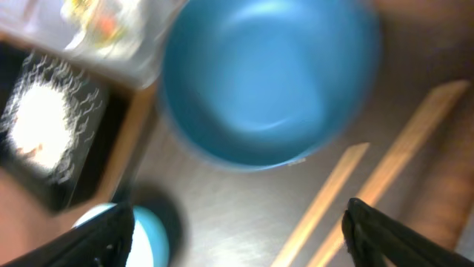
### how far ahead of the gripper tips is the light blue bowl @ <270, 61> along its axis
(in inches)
Something like 8.1 in.

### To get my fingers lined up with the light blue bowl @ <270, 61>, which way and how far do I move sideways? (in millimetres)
39 mm to the right to line up with the light blue bowl @ <270, 61>.

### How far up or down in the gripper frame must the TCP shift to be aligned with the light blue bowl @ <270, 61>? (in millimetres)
The TCP, moving up or down in gripper coordinates to center on the light blue bowl @ <270, 61>, needs to go 31 mm up.

